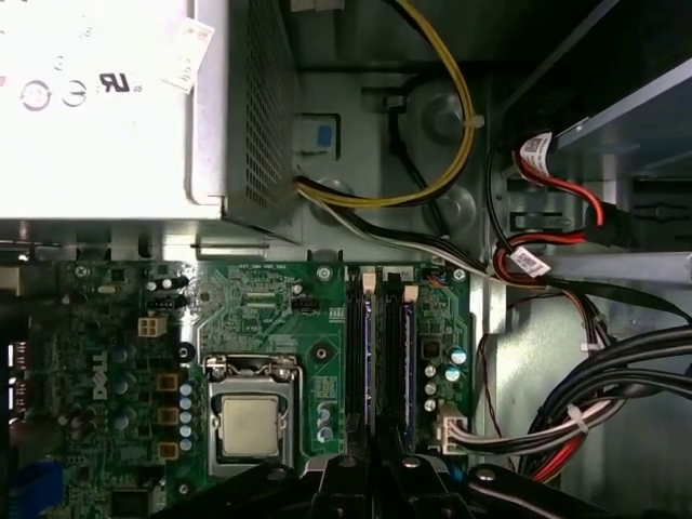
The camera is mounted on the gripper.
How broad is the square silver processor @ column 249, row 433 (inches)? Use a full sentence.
The real width of the square silver processor @ column 249, row 433 is roughly 1.2 in.
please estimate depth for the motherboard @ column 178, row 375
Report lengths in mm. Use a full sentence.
Looking through the camera, the motherboard @ column 178, row 375 is about 227 mm away.
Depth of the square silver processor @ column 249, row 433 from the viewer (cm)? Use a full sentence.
The square silver processor @ column 249, row 433 appears at a camera distance of 22.5 cm.
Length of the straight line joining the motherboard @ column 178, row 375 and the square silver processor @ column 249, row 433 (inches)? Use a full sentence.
In the real scene, the motherboard @ column 178, row 375 and the square silver processor @ column 249, row 433 are separated by 1.9 in, point to point.
